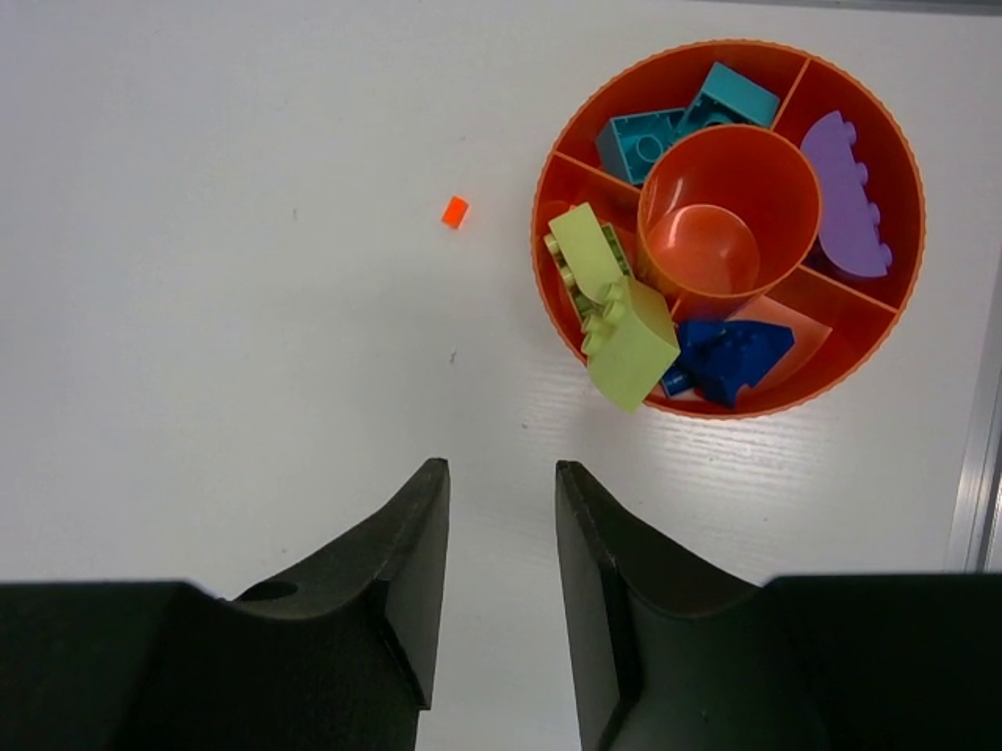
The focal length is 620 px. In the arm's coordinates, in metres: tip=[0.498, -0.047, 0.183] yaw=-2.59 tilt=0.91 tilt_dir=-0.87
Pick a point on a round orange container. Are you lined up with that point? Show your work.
Round orange container: at (728, 412)
Going straight down, the gripper lands at: (575, 435)
Gap right in the picture ≈ 0.070 m
Gap up in the picture ≈ 0.013 m
Picture right, in the arm's axes = (cos(yaw), sin(yaw)) = (cos(-2.59), sin(-2.59)) = (-0.852, -0.524)
Picture up, in the arm's axes = (-sin(yaw), cos(yaw)) = (0.524, -0.852)
Move = gap right × picture right + gap up × picture up = 0.070 × (-0.852, -0.524) + 0.013 × (0.524, -0.852) = (-0.053, -0.048) m
Target = tip + move = (0.498, -0.047) + (-0.053, -0.048) = (0.445, -0.095) m
Distance to move = √((-0.053)² + (-0.048)²) = 0.072 m
Lined up (within 0.02 m)? 0.072 ≥ 0.02, so no
